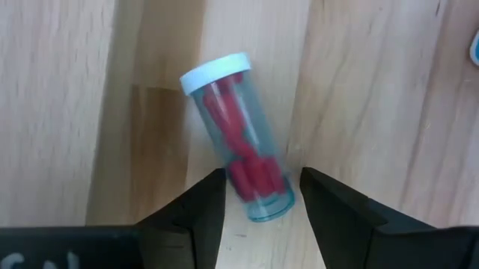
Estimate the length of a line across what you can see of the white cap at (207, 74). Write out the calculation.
Actual span: about 2.8 cm
Endpoints: (182, 85), (247, 58)
Span in pixels = sqrt((247 - 182)^2 + (85 - 58)^2) = 70 px
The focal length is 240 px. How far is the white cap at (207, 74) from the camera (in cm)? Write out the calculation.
Depth = focal length * actual span / span in pixels = 240 * 2.8 / 70 = 9.6 cm
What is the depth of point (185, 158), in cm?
11.1
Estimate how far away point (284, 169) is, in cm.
10.8
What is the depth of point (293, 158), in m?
0.11
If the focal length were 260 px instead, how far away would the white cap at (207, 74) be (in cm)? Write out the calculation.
Depth = focal length * actual span / span in pixels = 260 * 2.8 / 70 = 10.4 cm
